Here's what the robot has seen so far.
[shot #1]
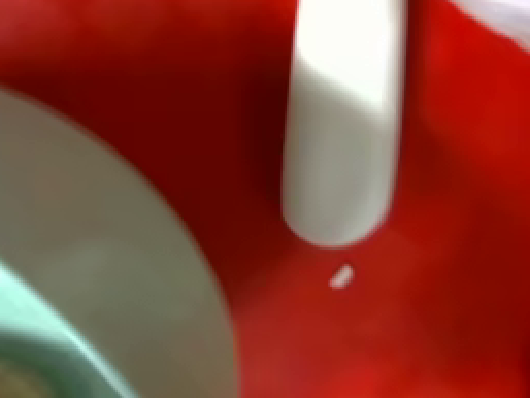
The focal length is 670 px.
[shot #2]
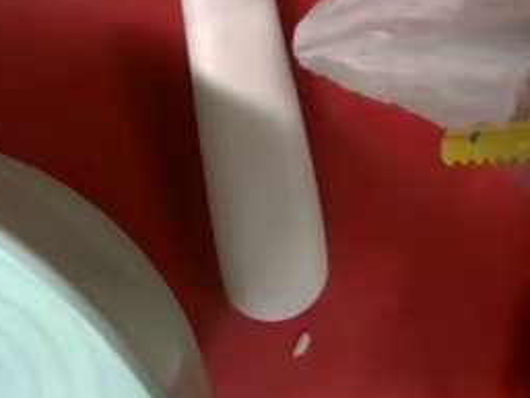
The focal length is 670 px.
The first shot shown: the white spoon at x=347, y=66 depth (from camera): 0.118 metres
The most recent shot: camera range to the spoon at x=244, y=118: 0.119 metres
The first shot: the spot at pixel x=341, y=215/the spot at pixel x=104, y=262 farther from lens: the spot at pixel x=341, y=215
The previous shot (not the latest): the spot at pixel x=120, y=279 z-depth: 0.078 metres
